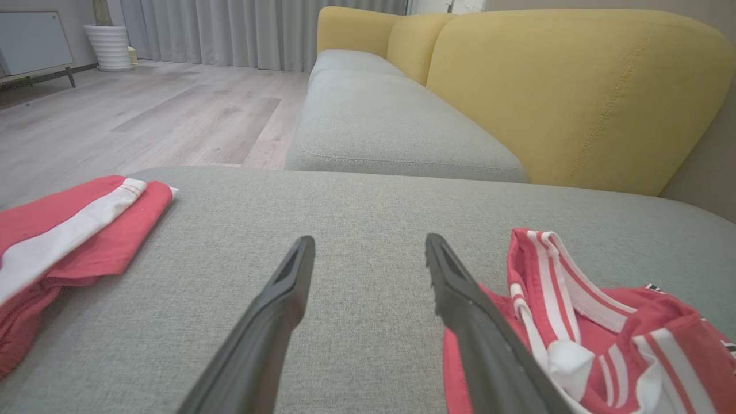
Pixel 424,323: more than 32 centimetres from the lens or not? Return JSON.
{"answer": false}
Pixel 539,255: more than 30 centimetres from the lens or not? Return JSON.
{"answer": false}
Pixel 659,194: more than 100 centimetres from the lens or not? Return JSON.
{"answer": false}
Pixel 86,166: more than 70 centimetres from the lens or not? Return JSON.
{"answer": true}
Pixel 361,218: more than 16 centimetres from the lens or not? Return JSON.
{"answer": true}
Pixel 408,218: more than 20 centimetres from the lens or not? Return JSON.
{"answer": true}
